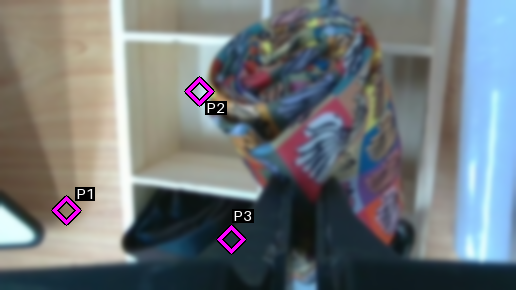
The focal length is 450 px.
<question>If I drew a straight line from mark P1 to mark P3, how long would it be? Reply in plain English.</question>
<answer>Just about 28.7 cm.</answer>
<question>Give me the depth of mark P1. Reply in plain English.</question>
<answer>The camera is 34.6 cm from mark P1.</answer>
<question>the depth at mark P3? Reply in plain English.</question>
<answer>Close to 9.3 cm.</answer>
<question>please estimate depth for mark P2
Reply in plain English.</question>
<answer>Maybe 28.8 cm.</answer>
